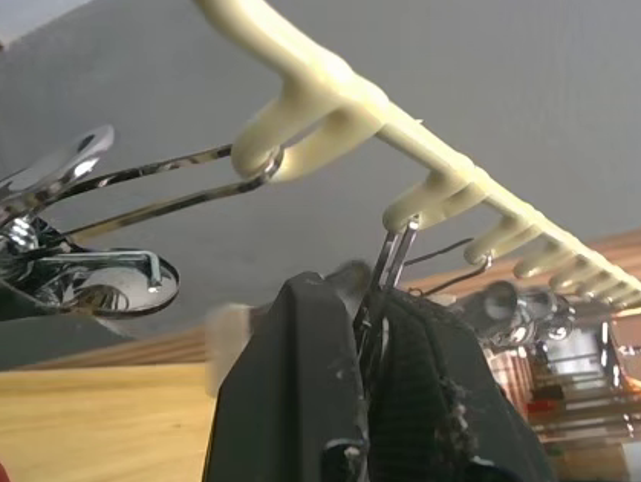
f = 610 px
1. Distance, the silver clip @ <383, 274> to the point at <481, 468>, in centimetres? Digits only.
4.9
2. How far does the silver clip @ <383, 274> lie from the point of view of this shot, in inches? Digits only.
4.2
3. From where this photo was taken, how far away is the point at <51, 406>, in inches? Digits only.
12.7
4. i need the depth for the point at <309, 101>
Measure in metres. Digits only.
0.089
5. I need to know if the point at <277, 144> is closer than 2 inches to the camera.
nope
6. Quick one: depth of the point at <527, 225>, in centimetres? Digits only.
15.7
